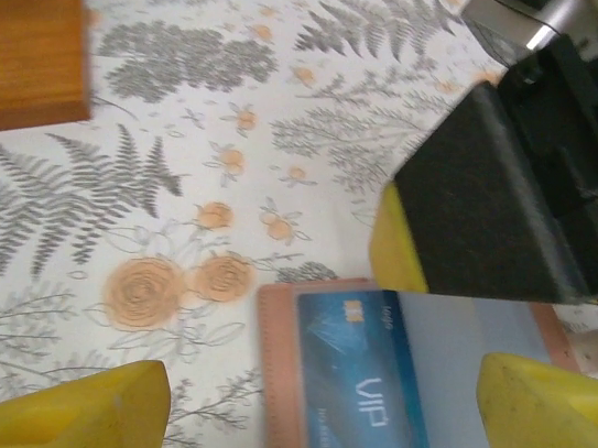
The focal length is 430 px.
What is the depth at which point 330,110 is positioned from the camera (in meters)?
0.303

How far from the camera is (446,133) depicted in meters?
0.114

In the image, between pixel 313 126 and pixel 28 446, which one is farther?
pixel 313 126

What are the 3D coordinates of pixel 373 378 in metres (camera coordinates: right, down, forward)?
(0.035, 0.073, 0.201)

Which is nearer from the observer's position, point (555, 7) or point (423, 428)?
point (555, 7)

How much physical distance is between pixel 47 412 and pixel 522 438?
0.270 feet

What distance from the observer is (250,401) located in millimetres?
202

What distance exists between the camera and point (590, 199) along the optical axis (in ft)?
0.311

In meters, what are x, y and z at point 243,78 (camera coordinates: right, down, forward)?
(-0.040, -0.106, 0.313)

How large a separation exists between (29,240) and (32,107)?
0.284 feet

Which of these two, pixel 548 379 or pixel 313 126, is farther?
pixel 313 126

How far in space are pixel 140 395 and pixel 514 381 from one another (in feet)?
0.230

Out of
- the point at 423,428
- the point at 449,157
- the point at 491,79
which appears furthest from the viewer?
the point at 491,79

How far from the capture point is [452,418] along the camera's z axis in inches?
7.61

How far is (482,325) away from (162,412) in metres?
0.175

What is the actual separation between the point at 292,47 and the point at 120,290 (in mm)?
222

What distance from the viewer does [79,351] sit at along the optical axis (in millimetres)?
209

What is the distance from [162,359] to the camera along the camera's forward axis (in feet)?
0.686

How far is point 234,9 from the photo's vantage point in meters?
0.355

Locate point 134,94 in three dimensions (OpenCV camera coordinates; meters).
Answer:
(-0.113, -0.090, 0.298)

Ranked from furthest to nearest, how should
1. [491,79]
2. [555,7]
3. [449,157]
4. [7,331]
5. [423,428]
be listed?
[491,79], [7,331], [423,428], [555,7], [449,157]

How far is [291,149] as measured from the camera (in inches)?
11.11

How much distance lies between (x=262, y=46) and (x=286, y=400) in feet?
0.847
